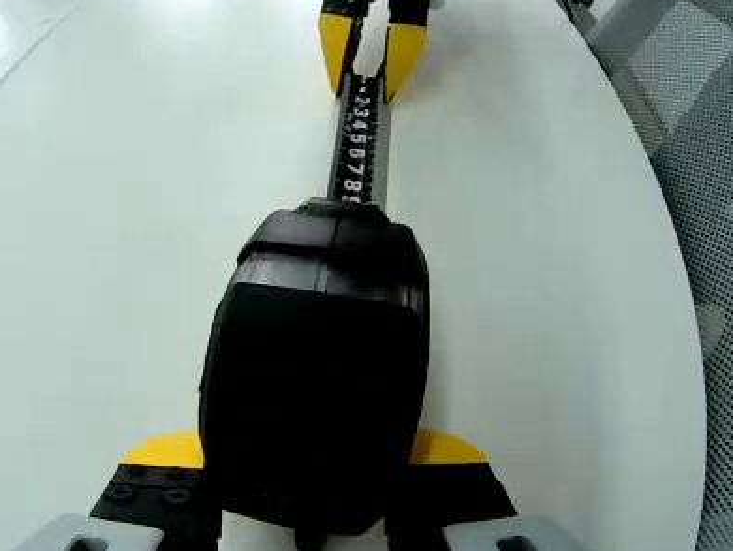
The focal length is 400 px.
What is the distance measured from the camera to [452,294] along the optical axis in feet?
0.571

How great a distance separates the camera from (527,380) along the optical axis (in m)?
0.159

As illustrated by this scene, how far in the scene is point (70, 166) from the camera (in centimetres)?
19.5

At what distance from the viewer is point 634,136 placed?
235 mm

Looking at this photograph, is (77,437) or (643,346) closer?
(77,437)

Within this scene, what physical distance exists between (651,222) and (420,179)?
0.504 feet

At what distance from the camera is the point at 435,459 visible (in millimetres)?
94

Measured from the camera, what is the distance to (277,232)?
3.04 inches

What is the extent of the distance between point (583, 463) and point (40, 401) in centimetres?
24.9

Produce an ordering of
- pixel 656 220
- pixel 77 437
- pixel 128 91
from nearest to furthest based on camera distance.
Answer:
pixel 77 437, pixel 656 220, pixel 128 91

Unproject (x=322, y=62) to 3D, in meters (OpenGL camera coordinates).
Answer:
(-0.027, 0.145, -0.244)

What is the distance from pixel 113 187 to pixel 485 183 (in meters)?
0.208

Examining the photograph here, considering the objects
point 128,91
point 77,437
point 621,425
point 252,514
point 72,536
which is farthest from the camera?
point 128,91

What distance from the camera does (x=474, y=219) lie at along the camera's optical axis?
0.192 metres

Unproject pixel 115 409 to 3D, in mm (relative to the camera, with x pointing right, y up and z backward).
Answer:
(-105, -60, -139)

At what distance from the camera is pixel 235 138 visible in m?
0.208

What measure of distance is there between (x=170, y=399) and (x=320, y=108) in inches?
7.09

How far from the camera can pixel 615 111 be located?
0.807ft

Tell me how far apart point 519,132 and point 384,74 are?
91 millimetres

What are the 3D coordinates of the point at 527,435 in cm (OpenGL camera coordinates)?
(6.9, -6.8, -14.9)

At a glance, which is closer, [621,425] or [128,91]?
[621,425]

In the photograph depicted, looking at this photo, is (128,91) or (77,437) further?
(128,91)

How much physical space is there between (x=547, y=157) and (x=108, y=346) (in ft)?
0.847
